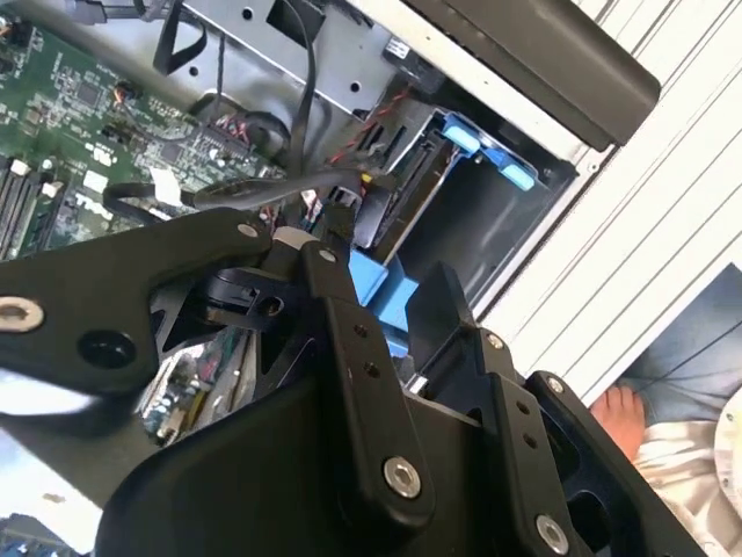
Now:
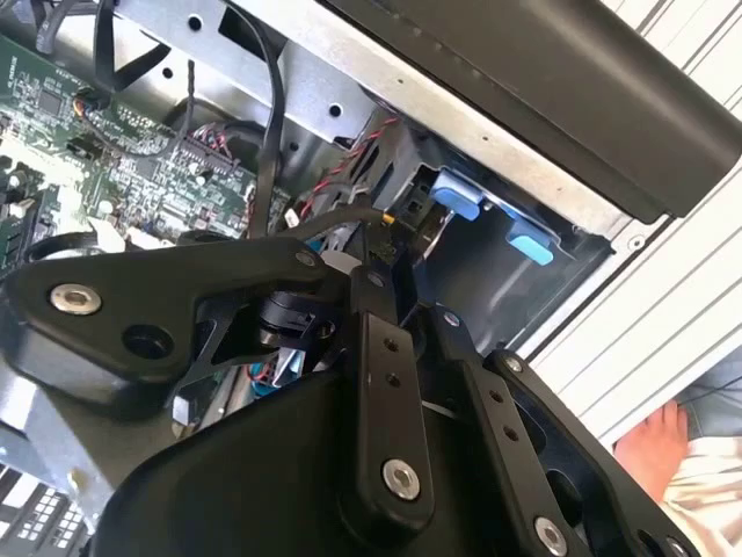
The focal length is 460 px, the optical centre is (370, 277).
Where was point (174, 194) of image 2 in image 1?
[193, 178]
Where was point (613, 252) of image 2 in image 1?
[578, 174]
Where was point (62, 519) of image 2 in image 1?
hidden
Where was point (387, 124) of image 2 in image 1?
[395, 100]
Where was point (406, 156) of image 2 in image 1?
[418, 114]
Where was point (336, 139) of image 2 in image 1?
[355, 112]
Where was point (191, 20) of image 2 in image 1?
[244, 11]
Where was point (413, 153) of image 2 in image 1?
[424, 110]
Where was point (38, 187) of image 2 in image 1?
[67, 171]
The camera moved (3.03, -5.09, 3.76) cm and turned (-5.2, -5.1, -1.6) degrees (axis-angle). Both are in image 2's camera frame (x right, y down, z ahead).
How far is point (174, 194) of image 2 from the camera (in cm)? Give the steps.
Match in image 1: (193, 178)
Lens distortion: small
Without the rotation = (193, 178) rotated by (5.2, 5.1, 1.6) degrees = (238, 133)
Parallax in x = 238 - 174 = 64 px
Pixels from centre = 238 - 370 = -132 px
Depth = (focal length × move right - pixels from centre × move ahead) / parallax = (460 × 3.03 - (-132) × 3.76) / 64 = (1393.8 - (-496.32)) / 64 = 1890.12 / 64 = 29.5 cm
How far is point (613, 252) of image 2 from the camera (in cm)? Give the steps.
Match in image 1: (578, 174)
Lens distortion: small
Without the rotation = (578, 174) rotated by (5.2, 5.1, 1.6) degrees = (639, 130)
Parallax in y = 130 - 252 = -122 px
Pixels from centre = 130 - 277 = -147 px
Depth = (focal length × move down - pixels from centre × move ahead) / parallax = (460 × (-5.09) - (-147) × 3.76) / (-122) = (-2341.4 - (-552.72)) / (-122) = -1788.68 / (-122) = 14.7 cm
